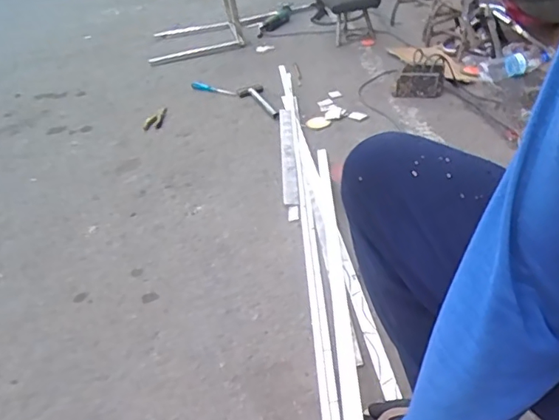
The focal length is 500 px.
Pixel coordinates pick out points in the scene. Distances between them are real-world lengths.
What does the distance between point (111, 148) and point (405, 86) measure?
94.7 centimetres

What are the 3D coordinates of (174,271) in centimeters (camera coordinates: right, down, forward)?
(-22.3, 13.1, 110.5)

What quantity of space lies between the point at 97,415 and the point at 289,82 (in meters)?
1.323

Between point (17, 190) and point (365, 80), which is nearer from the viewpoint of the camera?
point (17, 190)

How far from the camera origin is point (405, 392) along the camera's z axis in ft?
2.605

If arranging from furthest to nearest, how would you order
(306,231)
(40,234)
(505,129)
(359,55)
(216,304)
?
(359,55) > (505,129) > (40,234) > (306,231) > (216,304)

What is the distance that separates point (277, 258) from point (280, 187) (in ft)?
0.948

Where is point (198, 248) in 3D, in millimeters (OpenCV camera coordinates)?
(-182, 86, 1161)

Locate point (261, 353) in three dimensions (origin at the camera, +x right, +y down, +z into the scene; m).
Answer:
(-0.031, 0.250, 0.888)

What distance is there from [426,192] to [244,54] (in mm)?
1907

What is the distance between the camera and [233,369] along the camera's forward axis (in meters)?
0.866

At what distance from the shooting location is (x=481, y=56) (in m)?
1.859

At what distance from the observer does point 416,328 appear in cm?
50.1

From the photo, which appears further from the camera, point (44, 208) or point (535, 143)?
point (44, 208)

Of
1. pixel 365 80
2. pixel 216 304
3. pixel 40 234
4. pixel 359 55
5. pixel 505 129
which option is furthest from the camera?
pixel 359 55

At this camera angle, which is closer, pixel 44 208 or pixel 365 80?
pixel 44 208

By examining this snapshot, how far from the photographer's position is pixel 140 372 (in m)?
0.885

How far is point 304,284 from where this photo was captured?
3.333 feet

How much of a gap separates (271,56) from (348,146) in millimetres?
890

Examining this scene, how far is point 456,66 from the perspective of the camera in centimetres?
190.0

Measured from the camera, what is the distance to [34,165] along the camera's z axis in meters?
1.585

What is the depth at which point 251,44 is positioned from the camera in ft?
7.675

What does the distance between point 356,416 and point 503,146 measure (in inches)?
35.95
